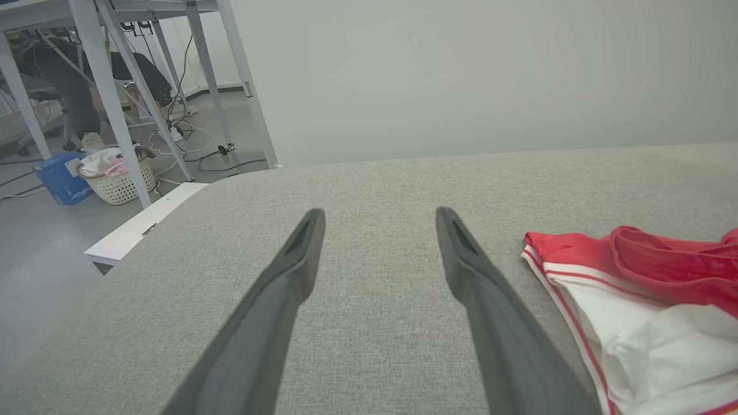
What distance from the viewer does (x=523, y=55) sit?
54.4cm

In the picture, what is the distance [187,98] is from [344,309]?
3.195 m

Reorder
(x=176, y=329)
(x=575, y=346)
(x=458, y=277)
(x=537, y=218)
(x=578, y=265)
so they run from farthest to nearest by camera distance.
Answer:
(x=537, y=218) > (x=176, y=329) > (x=578, y=265) > (x=575, y=346) > (x=458, y=277)

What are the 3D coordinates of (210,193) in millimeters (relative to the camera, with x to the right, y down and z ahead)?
(-248, -6, 439)

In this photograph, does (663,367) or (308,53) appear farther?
(308,53)

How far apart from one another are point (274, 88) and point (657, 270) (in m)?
0.687

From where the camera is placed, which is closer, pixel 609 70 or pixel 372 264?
pixel 372 264

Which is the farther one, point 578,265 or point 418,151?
point 418,151

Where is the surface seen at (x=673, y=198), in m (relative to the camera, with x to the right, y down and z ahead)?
(0.333, 0.001, 0.291)

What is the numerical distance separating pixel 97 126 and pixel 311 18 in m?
2.019

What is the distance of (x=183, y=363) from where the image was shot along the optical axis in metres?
0.207

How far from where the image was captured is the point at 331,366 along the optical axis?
19.3cm

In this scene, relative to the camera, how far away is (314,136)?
0.701m

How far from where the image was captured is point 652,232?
0.828 feet

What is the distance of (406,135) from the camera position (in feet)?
2.193

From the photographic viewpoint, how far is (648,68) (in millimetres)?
527

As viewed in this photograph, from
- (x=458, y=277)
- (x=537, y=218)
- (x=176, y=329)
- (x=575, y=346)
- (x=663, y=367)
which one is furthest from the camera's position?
(x=537, y=218)

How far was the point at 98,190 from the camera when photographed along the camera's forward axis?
3.783 ft

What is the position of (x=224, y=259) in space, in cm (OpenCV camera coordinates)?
(-15.2, 6.5, 29.5)

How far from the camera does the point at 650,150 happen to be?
411 millimetres

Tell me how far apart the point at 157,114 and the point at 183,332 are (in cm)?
127.0

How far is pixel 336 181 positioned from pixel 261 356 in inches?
13.75

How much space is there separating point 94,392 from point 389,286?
0.236 meters
